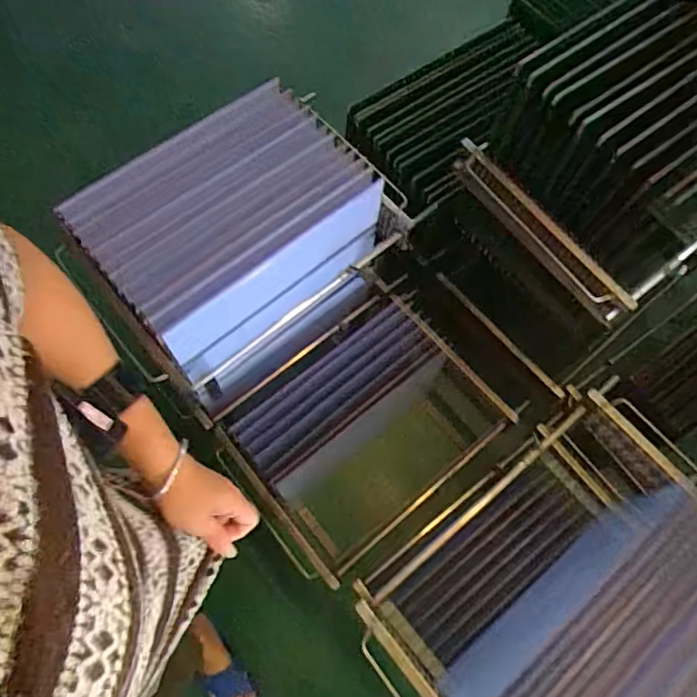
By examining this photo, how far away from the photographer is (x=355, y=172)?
3.271 ft

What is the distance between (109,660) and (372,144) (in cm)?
117.6

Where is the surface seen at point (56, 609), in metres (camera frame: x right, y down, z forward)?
(-0.127, 0.113, 0.241)

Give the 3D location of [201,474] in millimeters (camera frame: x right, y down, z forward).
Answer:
(-140, 120, 527)

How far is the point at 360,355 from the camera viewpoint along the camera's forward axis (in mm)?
1204

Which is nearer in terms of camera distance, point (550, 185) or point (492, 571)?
point (550, 185)

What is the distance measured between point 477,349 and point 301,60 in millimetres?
786

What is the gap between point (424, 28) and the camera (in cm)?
117.6

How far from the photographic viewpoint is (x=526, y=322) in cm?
128.5

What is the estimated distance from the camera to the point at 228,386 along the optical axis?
3.695ft

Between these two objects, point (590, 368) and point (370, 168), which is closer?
point (370, 168)

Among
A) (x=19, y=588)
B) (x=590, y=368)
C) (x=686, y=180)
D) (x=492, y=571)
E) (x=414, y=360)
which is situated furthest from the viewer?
(x=590, y=368)

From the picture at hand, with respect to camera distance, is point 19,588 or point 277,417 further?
point 277,417

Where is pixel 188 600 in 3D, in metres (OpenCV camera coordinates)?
(-0.147, 0.231, 0.507)

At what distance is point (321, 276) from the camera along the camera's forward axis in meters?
1.09

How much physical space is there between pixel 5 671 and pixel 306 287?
897 mm

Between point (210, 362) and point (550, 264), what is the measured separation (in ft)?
2.10

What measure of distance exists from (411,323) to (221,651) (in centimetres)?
82.8

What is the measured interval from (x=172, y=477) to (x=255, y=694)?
0.94 m

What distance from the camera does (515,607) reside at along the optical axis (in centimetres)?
102.7

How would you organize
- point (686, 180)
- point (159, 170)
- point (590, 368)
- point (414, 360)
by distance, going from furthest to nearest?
point (590, 368) → point (414, 360) → point (159, 170) → point (686, 180)

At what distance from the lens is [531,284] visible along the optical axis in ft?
4.02

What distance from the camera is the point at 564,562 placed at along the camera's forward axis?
3.494 feet
